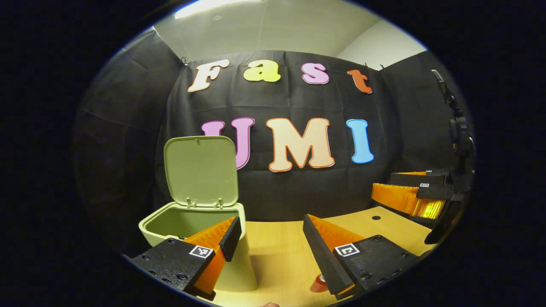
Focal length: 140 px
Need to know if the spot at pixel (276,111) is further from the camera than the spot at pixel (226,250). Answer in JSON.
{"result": true}
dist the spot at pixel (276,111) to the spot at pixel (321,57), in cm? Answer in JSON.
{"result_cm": 64.6}
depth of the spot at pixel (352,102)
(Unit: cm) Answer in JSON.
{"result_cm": 67.6}
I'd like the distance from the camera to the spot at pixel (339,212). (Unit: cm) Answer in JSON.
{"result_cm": 66.9}
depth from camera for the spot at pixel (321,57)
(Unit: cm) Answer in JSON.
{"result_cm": 69.3}
